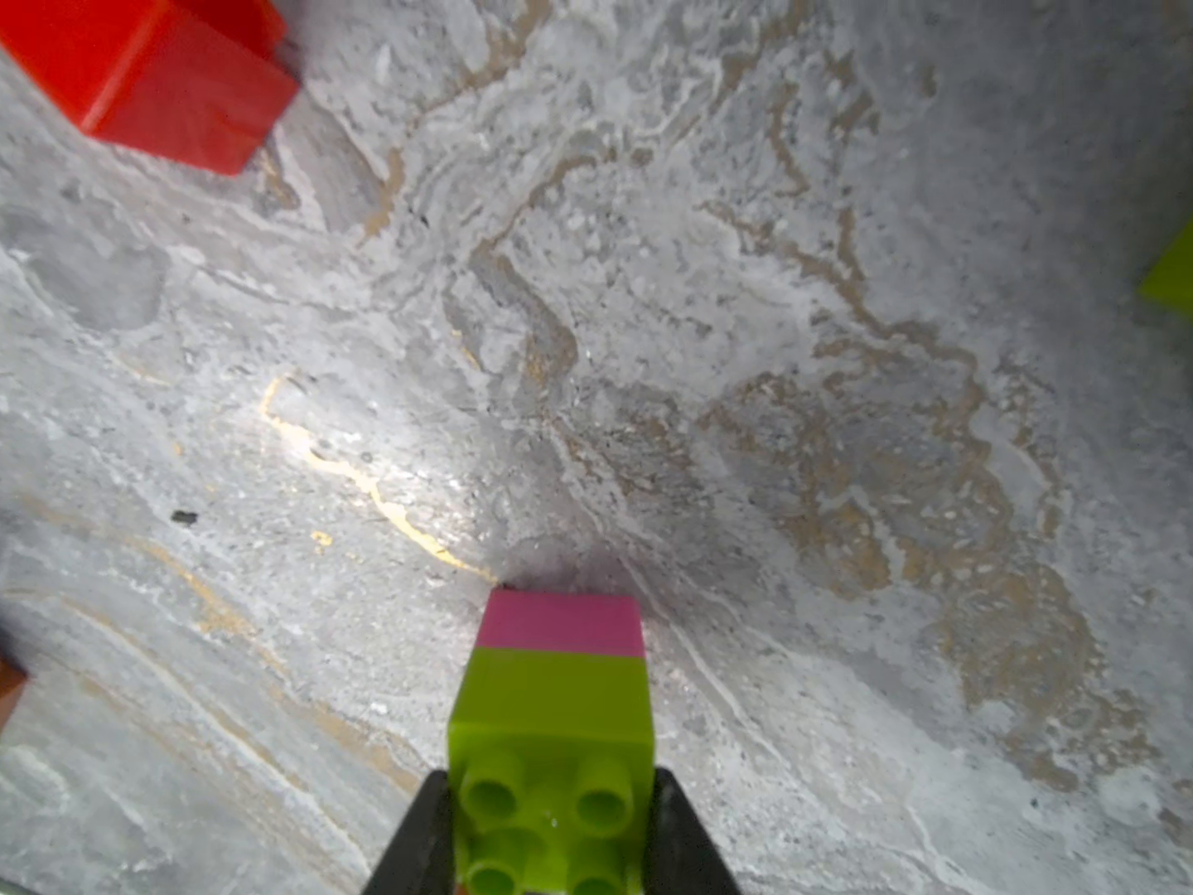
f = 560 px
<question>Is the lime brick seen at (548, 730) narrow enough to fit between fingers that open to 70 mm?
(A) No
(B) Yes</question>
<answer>B</answer>
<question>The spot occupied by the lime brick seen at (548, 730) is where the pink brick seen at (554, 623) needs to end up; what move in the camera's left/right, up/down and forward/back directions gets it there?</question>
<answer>Left by 1 mm, then down by 9 mm, then back by 24 mm</answer>
